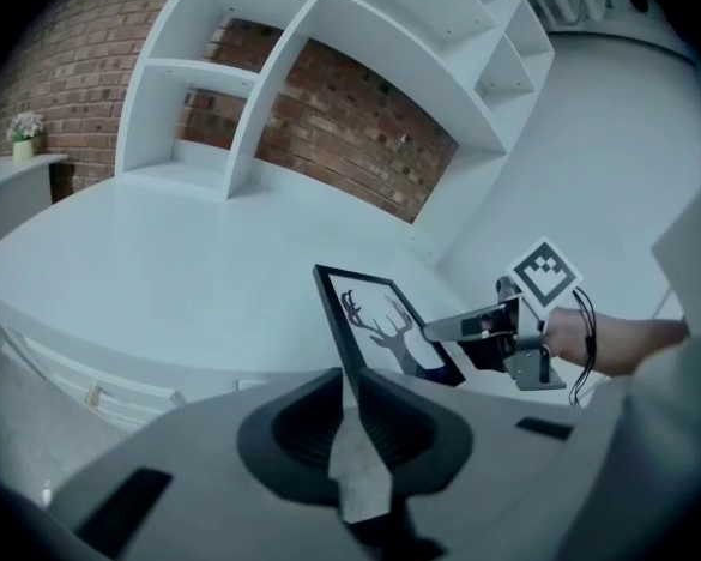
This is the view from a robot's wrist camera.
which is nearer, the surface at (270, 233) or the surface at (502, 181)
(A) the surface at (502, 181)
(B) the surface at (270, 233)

B

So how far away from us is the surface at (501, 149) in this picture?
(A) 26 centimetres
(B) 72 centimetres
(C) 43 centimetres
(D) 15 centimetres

C

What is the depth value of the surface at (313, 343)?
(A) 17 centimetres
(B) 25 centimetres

A

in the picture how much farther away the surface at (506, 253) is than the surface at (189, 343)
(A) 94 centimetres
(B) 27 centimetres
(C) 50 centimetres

C

